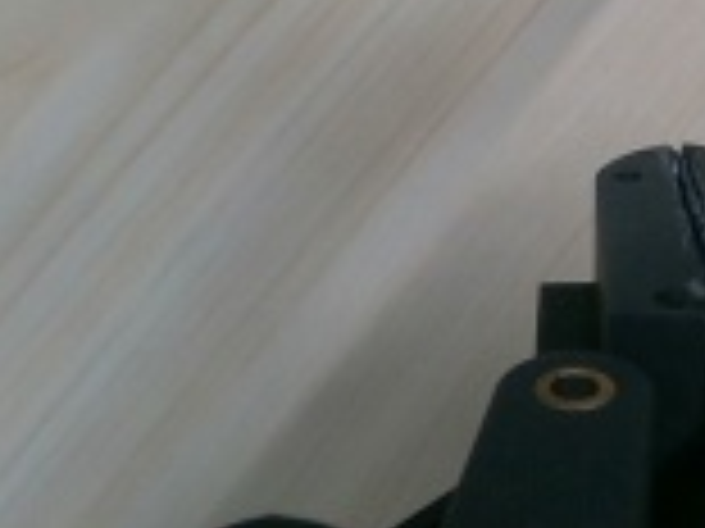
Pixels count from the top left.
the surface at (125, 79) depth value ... 0.148 m.
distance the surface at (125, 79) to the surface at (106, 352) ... 0.038 m.
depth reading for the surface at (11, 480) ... 0.135 m.
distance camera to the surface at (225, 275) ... 0.139 m.
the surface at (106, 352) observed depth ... 0.138 m.
